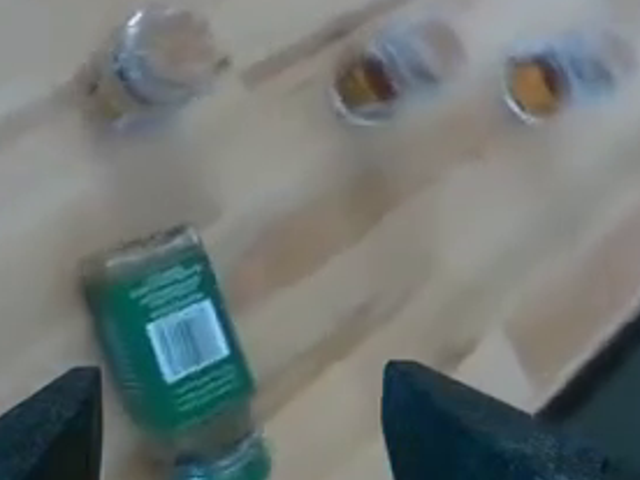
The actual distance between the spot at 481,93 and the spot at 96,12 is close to 22.5 centimeters.
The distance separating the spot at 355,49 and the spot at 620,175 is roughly 20.4 centimeters.
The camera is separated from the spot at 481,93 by 44.8 centimeters.
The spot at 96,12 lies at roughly 32.1 centimeters from the camera.
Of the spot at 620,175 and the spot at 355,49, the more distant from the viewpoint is the spot at 620,175.
